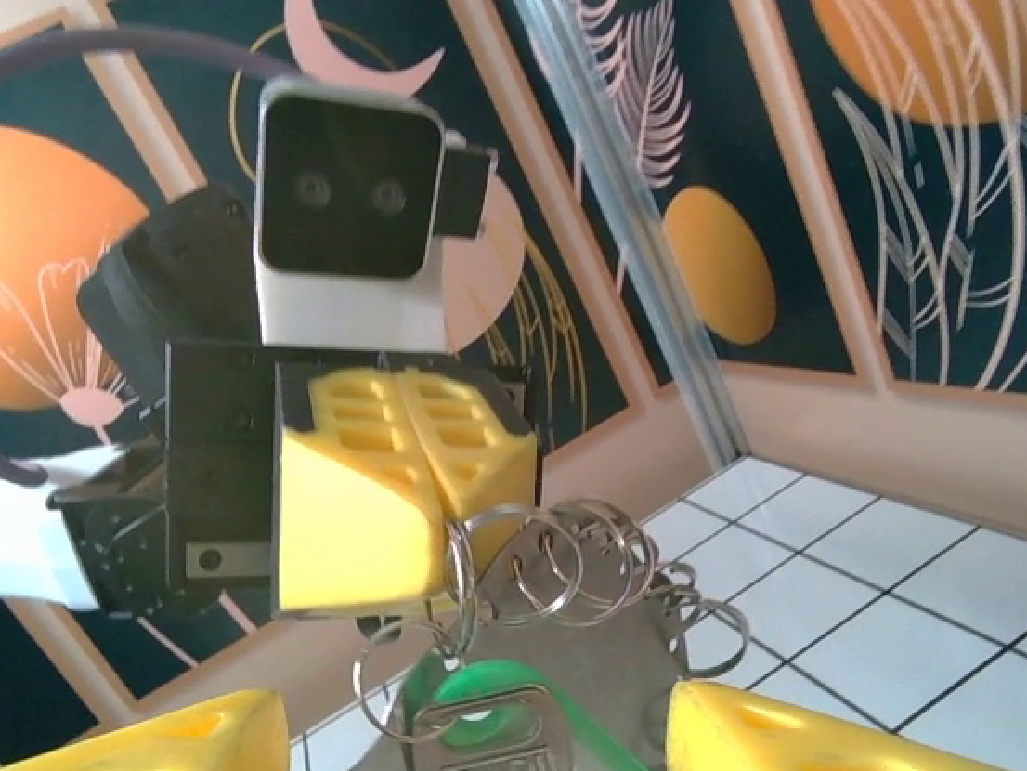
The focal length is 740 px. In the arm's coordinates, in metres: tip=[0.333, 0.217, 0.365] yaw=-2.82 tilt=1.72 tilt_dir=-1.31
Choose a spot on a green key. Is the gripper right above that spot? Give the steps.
Green key: pixel (494, 747)
Spot straight below the gripper: below the picture
Error right in the picture ≈ -0.008 m
Error up in the picture ≈ 0.029 m
Picture right, in the arm's axes = (cos(yaw), sin(yaw)) = (cos(-2.82), sin(-2.82)) = (-0.949, -0.316)
Picture up, in the arm's axes = (-sin(yaw), cos(yaw)) = (0.316, -0.949)
Move = error right * picture right + error up * picture up = -0.008 * (-0.949, -0.316) + 0.029 * (0.316, -0.949) = (0.017, -0.025) m
Goal = tip + move = (0.333, 0.217) + (0.017, -0.025) = (0.350, 0.192) m
Length of the move = sqrt(0.017^2 + (-0.025)^2) = 0.030 m
Lined up (within 0.02 m)? 0.030 >= 0.02, so no
